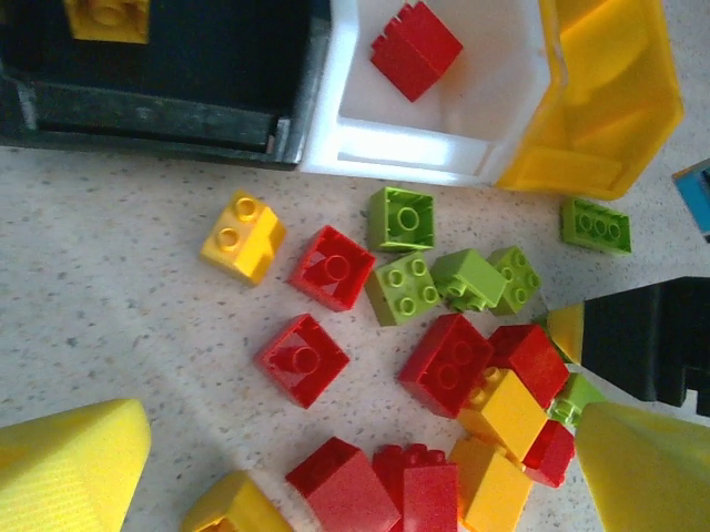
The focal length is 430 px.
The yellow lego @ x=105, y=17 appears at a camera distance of 19.0 centimeters.
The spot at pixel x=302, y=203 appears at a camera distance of 23.6 centimeters.
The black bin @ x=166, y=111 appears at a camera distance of 17.4 centimeters.
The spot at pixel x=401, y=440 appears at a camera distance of 23.7 centimeters.
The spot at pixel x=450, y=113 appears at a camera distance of 27.8 centimeters.
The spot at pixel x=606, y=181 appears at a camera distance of 29.6 centimeters.
